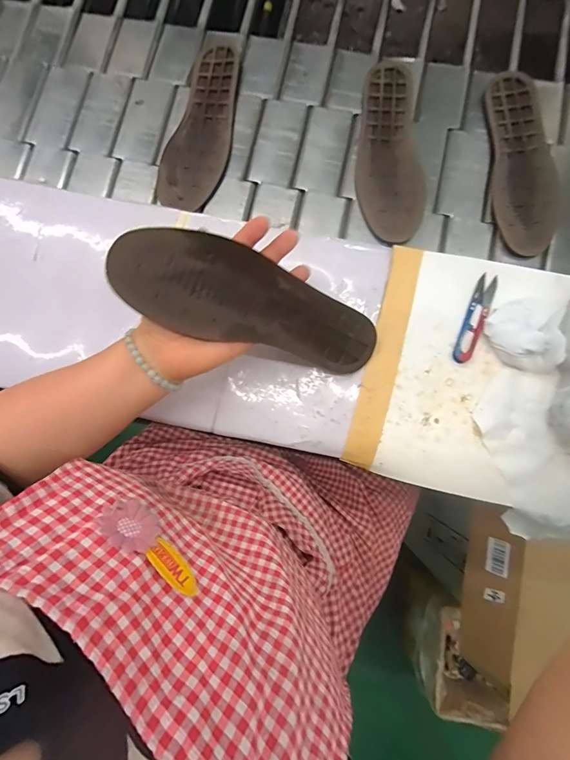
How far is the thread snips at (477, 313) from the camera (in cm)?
39.6
